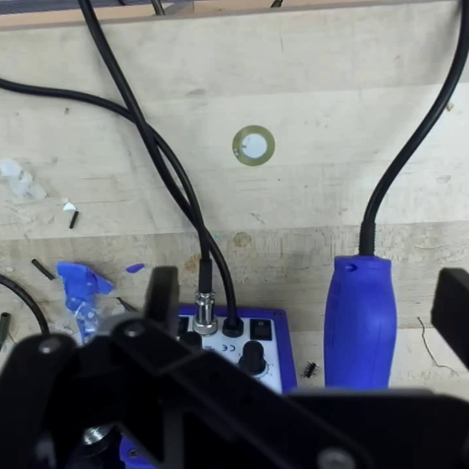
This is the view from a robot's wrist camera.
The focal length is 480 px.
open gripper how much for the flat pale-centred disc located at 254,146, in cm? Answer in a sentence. The real width of the flat pale-centred disc located at 254,146 is roughly 2.7 cm.
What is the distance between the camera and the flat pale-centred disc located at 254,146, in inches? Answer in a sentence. The camera sees the flat pale-centred disc located at 254,146 at a depth of 12.0 in.
